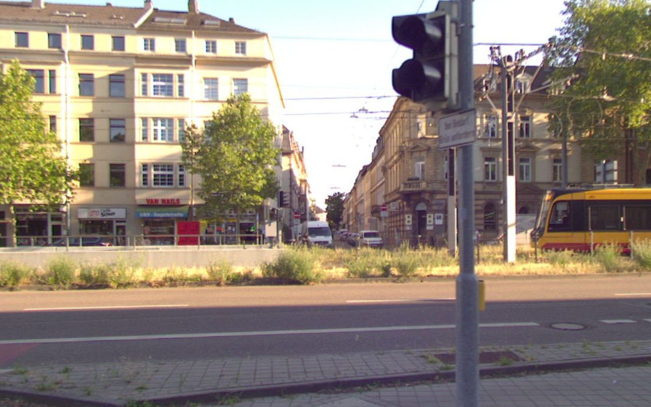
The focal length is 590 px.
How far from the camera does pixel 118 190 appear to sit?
47.3 m

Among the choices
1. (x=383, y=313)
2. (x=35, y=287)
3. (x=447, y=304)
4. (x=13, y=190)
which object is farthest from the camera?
(x=13, y=190)

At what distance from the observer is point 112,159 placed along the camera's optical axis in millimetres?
47195

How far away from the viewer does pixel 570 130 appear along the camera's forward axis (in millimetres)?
43033

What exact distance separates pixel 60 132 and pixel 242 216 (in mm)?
14776

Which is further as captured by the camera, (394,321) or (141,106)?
(141,106)

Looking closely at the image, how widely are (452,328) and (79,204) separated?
4360 centimetres

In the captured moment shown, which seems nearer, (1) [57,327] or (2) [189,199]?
(1) [57,327]

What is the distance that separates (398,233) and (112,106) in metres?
28.2

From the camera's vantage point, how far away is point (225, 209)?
4077 centimetres

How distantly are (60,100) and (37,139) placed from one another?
5356 millimetres

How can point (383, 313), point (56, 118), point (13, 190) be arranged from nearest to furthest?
point (383, 313)
point (13, 190)
point (56, 118)

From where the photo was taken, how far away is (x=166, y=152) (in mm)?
46845

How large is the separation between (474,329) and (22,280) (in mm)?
10887

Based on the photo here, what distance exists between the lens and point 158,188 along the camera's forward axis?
46.8 m

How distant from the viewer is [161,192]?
46.7 m

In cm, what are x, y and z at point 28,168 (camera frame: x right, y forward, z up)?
(-1933, 4012, 220)

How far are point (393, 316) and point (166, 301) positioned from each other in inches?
196

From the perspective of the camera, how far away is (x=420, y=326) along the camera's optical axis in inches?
339

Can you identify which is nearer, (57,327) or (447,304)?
(57,327)

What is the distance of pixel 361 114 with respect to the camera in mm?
25838

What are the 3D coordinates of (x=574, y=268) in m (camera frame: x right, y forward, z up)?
(6.89, 15.99, -1.73)

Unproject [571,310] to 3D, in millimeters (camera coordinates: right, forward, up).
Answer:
(4340, 10134, -1825)
